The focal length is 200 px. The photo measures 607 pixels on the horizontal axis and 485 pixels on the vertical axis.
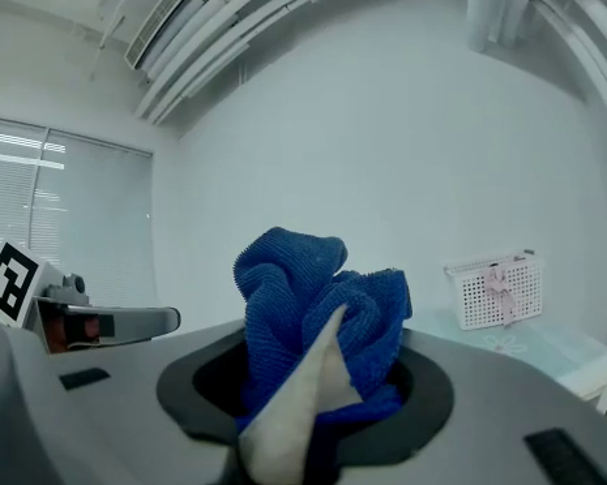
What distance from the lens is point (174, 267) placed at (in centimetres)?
173.5

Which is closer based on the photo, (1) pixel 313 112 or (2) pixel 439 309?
(2) pixel 439 309

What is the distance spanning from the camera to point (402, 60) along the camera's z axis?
29.29 inches

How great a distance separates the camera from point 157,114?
1.492 metres

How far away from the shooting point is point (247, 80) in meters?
1.328

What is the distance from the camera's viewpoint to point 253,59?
50.95 inches

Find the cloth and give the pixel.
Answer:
[317,316]

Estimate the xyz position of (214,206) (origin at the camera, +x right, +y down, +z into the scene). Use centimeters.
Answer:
(-72.3, -28.1, 150.4)

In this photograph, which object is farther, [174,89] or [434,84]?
[174,89]

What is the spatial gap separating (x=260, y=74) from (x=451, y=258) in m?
1.821

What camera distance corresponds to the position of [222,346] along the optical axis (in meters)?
0.073

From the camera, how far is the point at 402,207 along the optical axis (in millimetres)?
840

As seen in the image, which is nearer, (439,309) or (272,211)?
(439,309)

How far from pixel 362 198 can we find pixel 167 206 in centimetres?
185.4

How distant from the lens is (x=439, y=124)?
0.714m

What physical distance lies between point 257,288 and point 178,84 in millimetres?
2119

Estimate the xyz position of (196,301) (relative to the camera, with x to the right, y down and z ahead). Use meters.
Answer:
(-0.978, 0.563, 1.679)

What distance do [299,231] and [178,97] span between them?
1.766m
